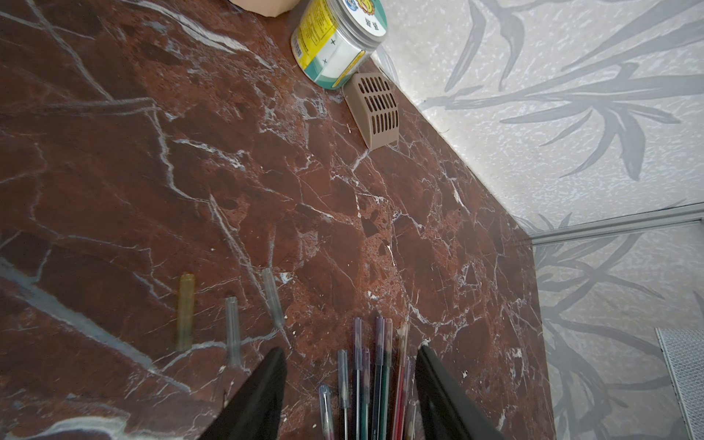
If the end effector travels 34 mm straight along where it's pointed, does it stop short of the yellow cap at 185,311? Yes.
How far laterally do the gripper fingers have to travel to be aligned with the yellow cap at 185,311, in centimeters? left 11.6
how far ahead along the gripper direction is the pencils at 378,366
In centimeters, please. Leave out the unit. 10.8
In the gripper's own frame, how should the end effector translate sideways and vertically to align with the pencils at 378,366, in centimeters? right 3.1, down 16.6
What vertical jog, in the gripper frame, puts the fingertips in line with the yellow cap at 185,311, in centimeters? down 4.5
